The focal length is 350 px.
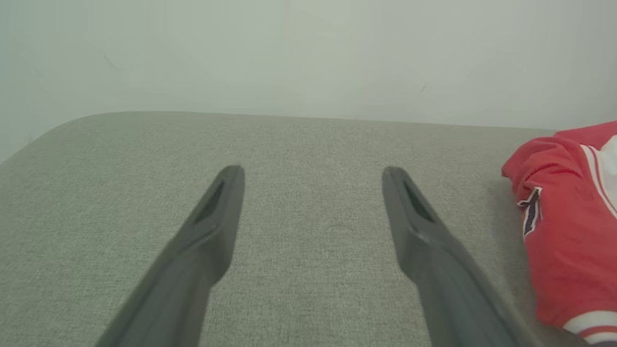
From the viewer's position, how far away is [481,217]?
12.07 inches

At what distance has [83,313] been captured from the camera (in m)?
0.214

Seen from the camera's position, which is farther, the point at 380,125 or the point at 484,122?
the point at 484,122

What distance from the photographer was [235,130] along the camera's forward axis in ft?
1.422

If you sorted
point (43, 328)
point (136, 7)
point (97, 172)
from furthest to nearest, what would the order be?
point (136, 7), point (97, 172), point (43, 328)

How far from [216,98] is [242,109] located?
0.178ft

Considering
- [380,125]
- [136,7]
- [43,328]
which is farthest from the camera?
[136,7]

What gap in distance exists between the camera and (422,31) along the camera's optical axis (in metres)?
0.612

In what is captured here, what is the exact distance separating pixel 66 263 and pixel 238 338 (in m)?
0.142

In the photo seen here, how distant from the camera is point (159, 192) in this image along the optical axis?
31.4 cm

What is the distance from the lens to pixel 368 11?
0.593m

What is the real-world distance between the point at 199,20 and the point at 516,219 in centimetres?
56.1

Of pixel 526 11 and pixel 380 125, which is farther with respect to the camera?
pixel 526 11

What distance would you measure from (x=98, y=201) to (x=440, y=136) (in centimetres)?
39.9

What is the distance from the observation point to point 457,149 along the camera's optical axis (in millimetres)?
422

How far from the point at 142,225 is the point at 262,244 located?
0.101 m

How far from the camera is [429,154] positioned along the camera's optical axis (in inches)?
15.82

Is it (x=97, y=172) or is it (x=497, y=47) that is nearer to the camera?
(x=97, y=172)

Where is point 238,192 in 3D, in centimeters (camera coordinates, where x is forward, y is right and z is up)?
(10.0, -2.0, -0.5)

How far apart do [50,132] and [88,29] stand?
26.0 centimetres

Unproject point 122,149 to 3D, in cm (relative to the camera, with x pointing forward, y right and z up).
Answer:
(38.4, -21.2, 2.7)

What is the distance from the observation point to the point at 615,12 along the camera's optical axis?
23.94 inches

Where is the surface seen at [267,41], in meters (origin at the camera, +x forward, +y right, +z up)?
(0.610, -0.073, 0.238)
